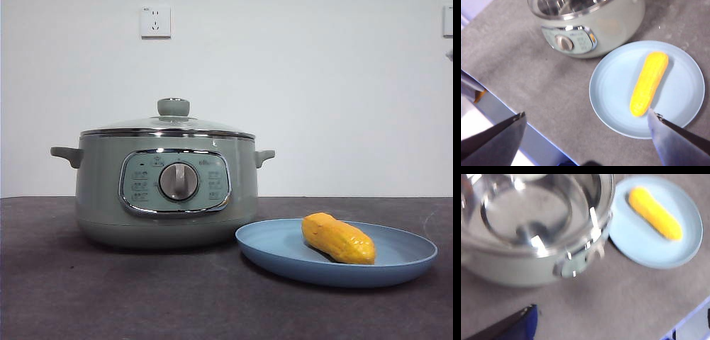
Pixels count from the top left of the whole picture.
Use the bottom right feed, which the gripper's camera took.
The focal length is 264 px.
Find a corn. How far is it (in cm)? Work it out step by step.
Pixel: (655, 212)
Edge pixels: (630, 190), (680, 239)
Size in pixels = sqrt((680 - 630)**2 + (239 - 190)**2) = 70 px
Real size ~ 13.7 cm
Depth = focal length * real size / size in pixels = 264 * 13.7 / 70 = 51.7 cm
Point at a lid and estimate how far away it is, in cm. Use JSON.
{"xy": [521, 187], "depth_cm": 44.6}
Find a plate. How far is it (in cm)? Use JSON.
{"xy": [634, 242], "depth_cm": 49.8}
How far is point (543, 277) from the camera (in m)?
0.366
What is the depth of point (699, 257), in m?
0.525
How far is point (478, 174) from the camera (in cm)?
39.1
